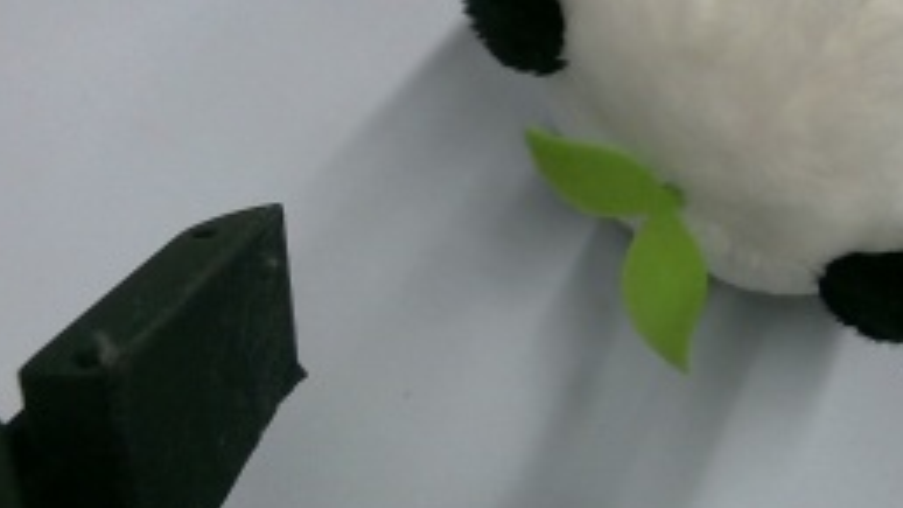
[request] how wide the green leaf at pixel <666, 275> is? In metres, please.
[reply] roughly 0.017 meters
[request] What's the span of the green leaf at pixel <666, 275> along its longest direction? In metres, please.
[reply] roughly 0.030 meters
